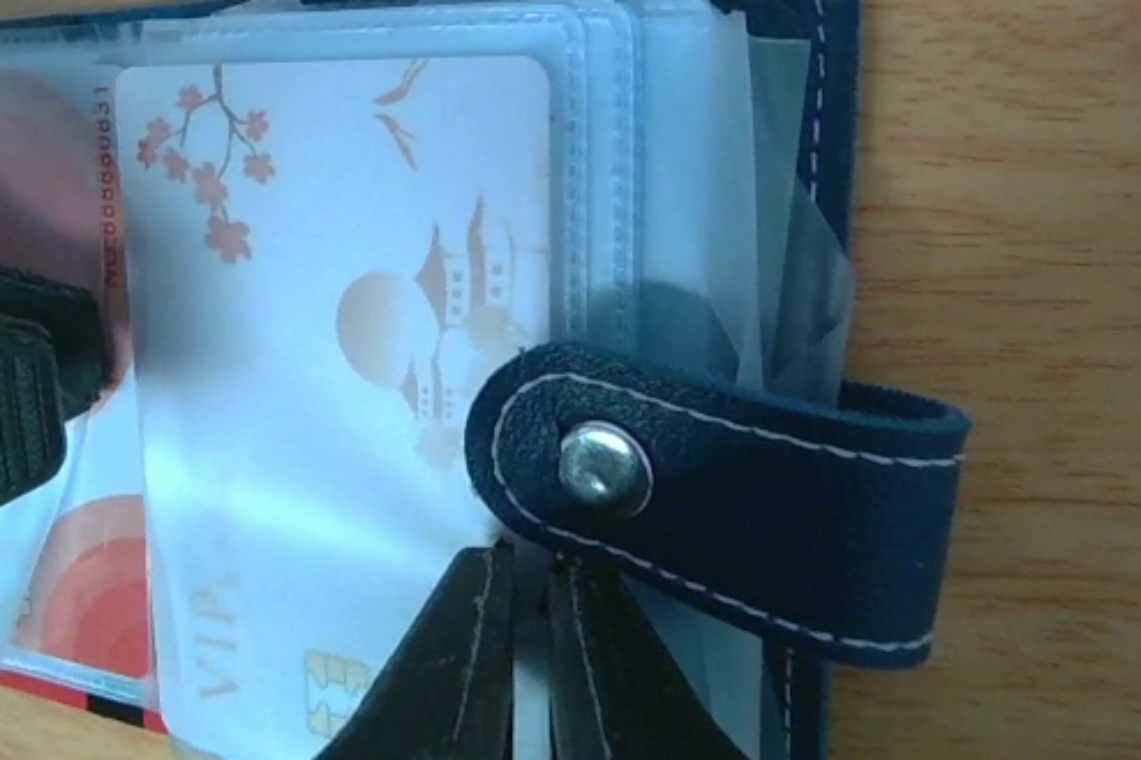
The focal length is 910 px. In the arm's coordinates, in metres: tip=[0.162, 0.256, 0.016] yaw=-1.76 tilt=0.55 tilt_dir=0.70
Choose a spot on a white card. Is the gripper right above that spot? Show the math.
White card: at (338, 222)
Spot straight below the gripper: (530, 597)
Error right in the image ≈ -0.021 m
Error up in the image ≈ 0.040 m
Image right, in the arm's axes = (cos(yaw), sin(yaw)) = (cos(-1.76), sin(-1.76)) = (-0.188, -0.982)
Image up, in the arm's axes = (-sin(yaw), cos(yaw)) = (0.982, -0.188)
Move = error right · image right + error up · image up = -0.021 · (-0.188, -0.982) + 0.040 · (0.982, -0.188) = (0.043, 0.013) m
Target = tip + move = (0.162, 0.256) + (0.043, 0.013) = (0.205, 0.269) m
Distance to move = √(0.043² + 0.013²) = 0.045 m
Lined up (within 0.02 m)? 0.045 ≥ 0.02, so no
